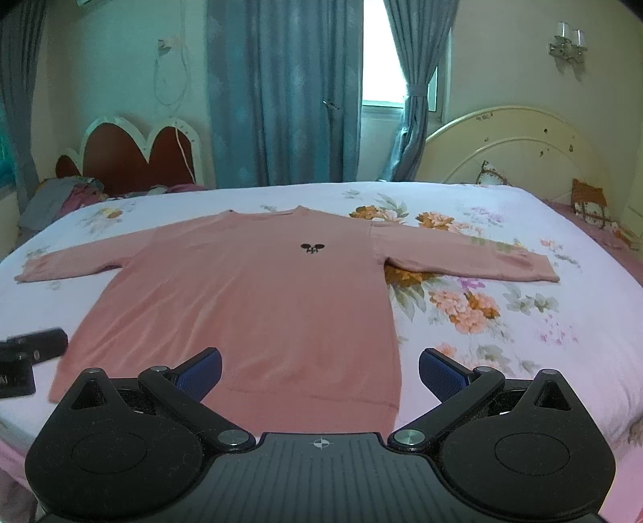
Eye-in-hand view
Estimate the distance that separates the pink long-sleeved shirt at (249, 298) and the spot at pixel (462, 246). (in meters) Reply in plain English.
The distance from the pink long-sleeved shirt at (249, 298) to the spot at pixel (462, 246) is 0.424 meters.
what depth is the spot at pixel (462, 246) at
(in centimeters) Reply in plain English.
The range from the camera to the spot at pixel (462, 246) is 56.2 centimeters.
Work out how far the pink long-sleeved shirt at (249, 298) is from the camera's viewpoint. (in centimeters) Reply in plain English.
The z-distance from the camera to the pink long-sleeved shirt at (249, 298) is 43.0 centimeters.
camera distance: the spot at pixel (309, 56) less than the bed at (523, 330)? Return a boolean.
false
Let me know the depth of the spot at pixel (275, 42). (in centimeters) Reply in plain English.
The spot at pixel (275, 42) sits 118.7 centimeters from the camera.
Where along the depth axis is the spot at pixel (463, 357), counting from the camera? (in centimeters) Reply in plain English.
The z-distance from the camera to the spot at pixel (463, 357) is 33.6 centimeters.
